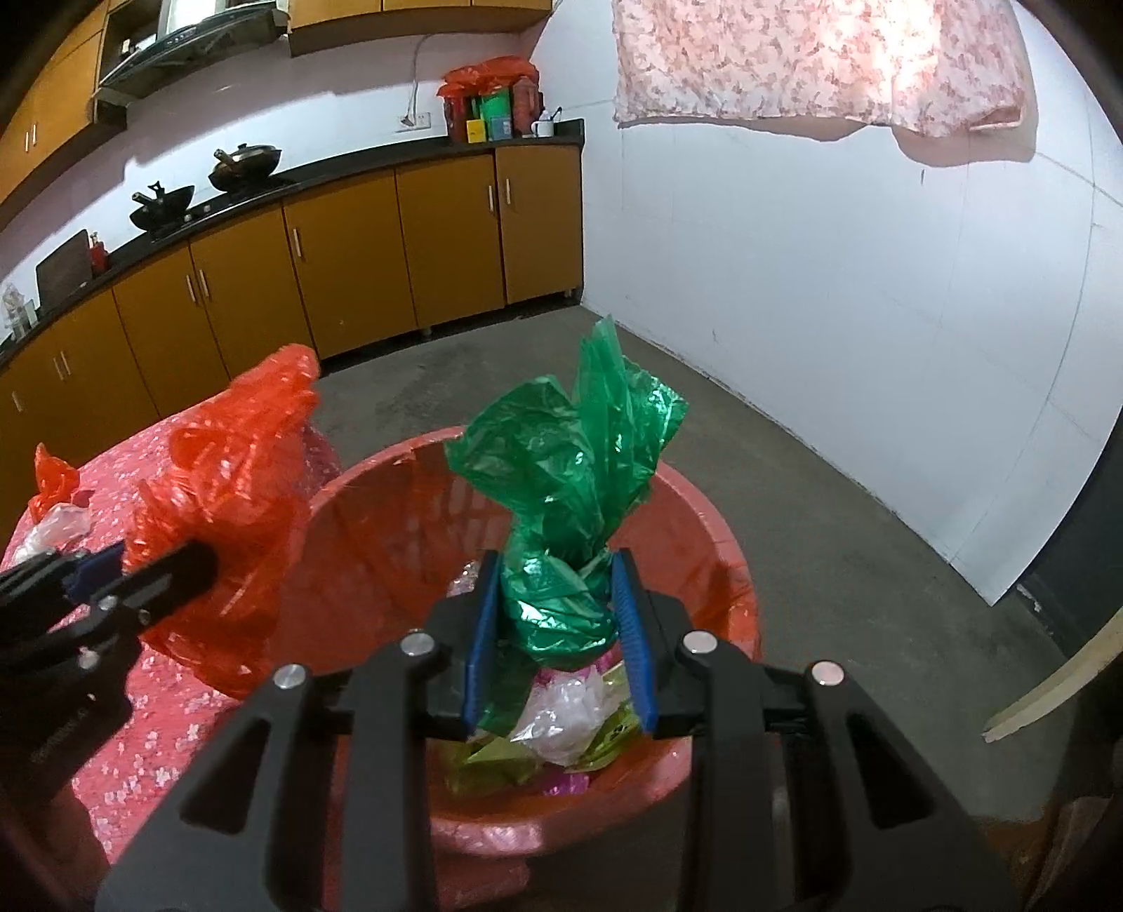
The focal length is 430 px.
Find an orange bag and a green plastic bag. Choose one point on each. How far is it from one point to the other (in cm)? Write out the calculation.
Orange bag: at (228, 492), depth ≈ 11.1 cm
Green plastic bag: at (567, 464), depth ≈ 11.4 cm
Difference across the image ≈ 11.2 cm
Depth difference = 11.4 − 11.1 = 0.3 cm
Total distance = √(difference across the image² + depth difference²) = √(11.2² + 0.3²) = 11.2 cm
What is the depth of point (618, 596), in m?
0.103
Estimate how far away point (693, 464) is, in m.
1.037
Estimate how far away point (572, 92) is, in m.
1.307
